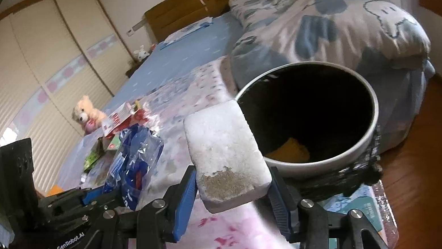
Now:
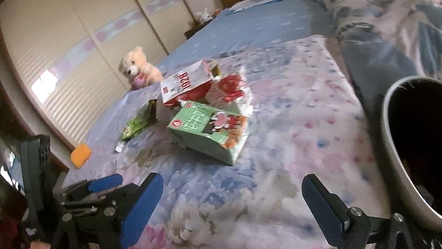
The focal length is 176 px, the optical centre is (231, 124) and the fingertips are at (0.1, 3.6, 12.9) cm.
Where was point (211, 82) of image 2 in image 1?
[131, 117]
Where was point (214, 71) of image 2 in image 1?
[136, 108]
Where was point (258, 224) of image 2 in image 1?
[158, 192]
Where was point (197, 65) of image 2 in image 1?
[122, 106]
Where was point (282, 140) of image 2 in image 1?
[172, 143]
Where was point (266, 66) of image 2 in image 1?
[173, 95]
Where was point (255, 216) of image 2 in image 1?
[156, 188]
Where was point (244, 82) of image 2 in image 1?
[147, 112]
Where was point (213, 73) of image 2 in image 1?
[134, 109]
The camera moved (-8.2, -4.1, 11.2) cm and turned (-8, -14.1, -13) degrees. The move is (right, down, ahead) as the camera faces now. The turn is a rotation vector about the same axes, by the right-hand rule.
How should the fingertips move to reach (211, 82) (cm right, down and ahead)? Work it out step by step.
Match in image 1: (131, 117)
Lens distortion: too large to triangulate
Estimated depth ≈ 24.9 cm
Right of the camera ≈ -2.9 cm
Down from the camera ≈ -6.1 cm
From the fingertips = (right, down, depth) - fingertips = (-2.9, -6.1, 24.9) - (0.1, 3.6, 12.9) = (-3.0, -9.7, 12.0) cm
Would closing now pinch that exact spot? no
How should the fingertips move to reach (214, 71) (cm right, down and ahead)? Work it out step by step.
Match in image 1: (136, 108)
Lens distortion: too large to triangulate
Estimated depth ≈ 30.1 cm
Right of the camera ≈ -2.9 cm
Down from the camera ≈ -9.4 cm
From the fingertips = (right, down, depth) - fingertips = (-2.9, -9.4, 30.1) - (0.1, 3.6, 12.9) = (-3.0, -13.0, 17.2) cm
Would closing now pinch that exact spot? no
